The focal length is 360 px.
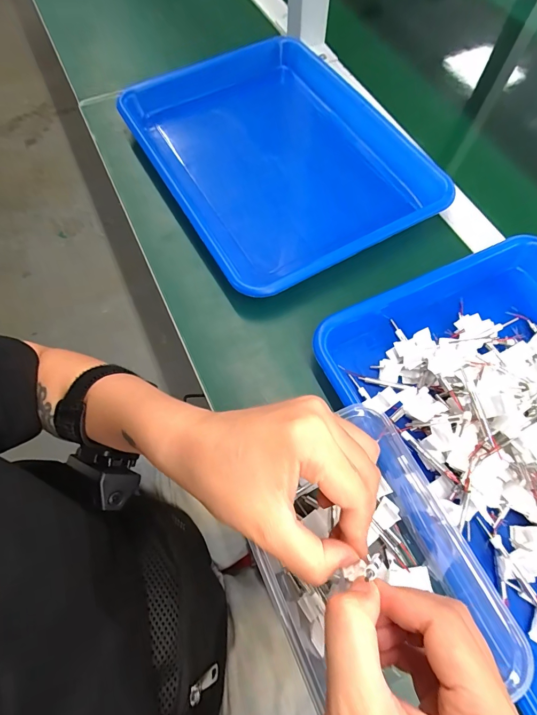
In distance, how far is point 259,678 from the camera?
13.37 inches

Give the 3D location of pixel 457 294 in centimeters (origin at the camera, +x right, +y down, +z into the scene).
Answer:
(18.0, -6.0, 34.3)

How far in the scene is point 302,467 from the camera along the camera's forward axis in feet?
0.55

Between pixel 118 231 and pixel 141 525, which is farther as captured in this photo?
pixel 118 231

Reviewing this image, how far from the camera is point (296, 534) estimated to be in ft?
0.55

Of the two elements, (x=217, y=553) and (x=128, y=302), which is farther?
(x=128, y=302)

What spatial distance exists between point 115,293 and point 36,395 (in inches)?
41.63

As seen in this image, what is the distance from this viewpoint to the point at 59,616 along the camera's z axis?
7.97 inches

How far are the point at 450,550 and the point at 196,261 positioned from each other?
1.083 ft

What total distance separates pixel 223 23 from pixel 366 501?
99.5 cm

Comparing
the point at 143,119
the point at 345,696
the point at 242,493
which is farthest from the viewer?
the point at 143,119

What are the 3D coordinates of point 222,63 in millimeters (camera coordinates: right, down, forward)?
(-55, -355, 451)

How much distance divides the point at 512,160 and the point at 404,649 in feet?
3.53

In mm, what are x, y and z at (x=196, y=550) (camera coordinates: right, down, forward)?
(-76, 206, 380)

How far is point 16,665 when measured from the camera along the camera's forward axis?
0.17 meters

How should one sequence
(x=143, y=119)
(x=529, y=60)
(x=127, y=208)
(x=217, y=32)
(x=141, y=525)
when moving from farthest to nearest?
(x=217, y=32) > (x=529, y=60) > (x=143, y=119) > (x=127, y=208) > (x=141, y=525)

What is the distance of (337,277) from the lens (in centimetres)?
36.2

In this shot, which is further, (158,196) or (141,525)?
(158,196)

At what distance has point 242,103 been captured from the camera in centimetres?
45.9

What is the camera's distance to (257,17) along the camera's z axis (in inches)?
31.00

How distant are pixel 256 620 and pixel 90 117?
62.1cm

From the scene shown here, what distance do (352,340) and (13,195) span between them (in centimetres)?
166.3

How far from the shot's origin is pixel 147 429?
21.3cm
